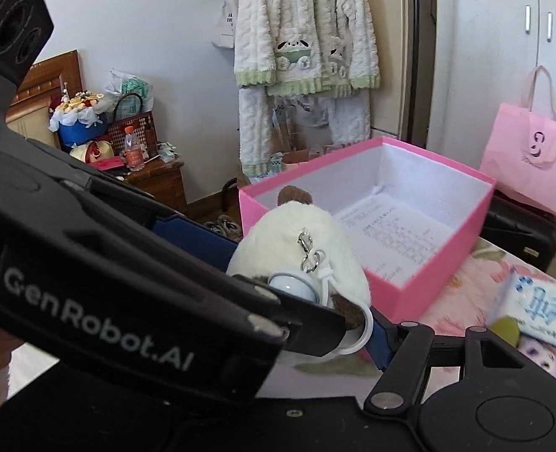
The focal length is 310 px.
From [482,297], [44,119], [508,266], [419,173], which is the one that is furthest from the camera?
[44,119]

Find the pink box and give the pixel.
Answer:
(427, 278)

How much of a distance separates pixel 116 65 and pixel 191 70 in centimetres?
37.6

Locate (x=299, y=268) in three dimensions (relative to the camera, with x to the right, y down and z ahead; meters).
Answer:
(0.008, 0.016, 0.119)

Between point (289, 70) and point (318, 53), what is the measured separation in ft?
0.407

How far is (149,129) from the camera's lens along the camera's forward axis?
1.139 meters

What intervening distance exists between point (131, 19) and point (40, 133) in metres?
0.625

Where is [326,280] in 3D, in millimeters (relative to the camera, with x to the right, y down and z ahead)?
(18, 20, 115)

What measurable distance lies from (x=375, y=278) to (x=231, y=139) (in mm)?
1559

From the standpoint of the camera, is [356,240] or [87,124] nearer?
[356,240]

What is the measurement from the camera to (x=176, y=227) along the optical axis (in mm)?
152

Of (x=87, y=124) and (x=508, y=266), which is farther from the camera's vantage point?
(x=87, y=124)

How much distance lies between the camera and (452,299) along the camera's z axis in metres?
0.329

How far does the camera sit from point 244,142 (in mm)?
1090

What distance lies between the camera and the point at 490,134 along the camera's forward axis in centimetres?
82.0

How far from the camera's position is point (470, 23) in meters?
0.692

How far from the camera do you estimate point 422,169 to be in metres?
0.442

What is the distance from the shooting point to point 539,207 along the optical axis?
65.6 cm
